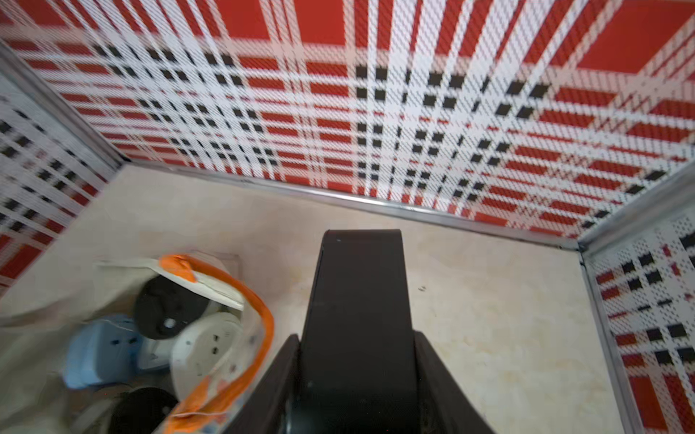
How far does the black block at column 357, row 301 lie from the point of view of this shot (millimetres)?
Approximately 93 millimeters.
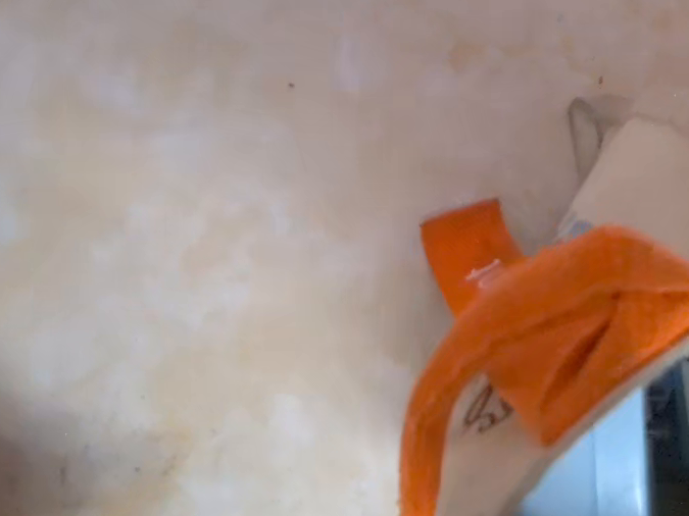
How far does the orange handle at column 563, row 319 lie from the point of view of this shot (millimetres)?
Approximately 113 millimeters.
